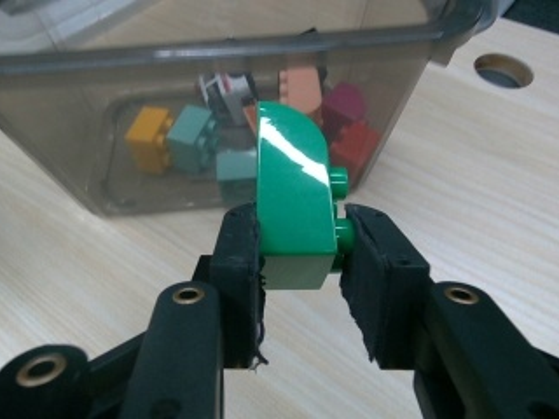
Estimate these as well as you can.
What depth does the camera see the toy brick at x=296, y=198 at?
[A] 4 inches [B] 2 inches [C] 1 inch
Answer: [A] 4 inches
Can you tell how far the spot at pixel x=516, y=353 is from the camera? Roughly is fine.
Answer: 2 inches
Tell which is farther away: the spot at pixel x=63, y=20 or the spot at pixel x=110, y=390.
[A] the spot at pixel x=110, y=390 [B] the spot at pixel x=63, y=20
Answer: [B] the spot at pixel x=63, y=20
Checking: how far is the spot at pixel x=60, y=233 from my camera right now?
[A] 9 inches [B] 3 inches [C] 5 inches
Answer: [A] 9 inches
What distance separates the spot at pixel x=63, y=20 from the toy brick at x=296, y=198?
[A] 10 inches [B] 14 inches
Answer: [A] 10 inches
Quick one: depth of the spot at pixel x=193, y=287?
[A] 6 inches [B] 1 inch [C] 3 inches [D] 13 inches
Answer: [C] 3 inches
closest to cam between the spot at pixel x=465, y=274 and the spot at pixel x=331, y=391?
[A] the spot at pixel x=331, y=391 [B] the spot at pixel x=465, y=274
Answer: [A] the spot at pixel x=331, y=391
